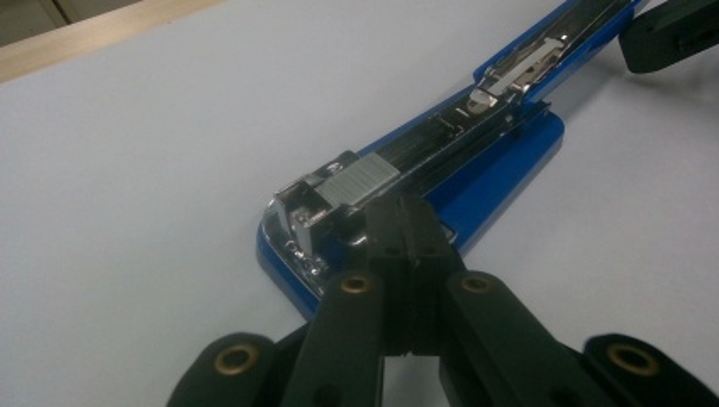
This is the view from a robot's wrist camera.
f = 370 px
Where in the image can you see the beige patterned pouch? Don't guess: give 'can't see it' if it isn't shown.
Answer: can't see it
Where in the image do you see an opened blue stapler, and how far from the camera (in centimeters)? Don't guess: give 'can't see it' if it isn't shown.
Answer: (441, 160), 12.3 cm
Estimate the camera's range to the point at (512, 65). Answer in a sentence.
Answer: From the viewpoint of this photo, the point at (512, 65) is 14.6 cm away.
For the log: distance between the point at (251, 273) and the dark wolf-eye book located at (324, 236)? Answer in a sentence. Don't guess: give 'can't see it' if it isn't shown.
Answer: can't see it
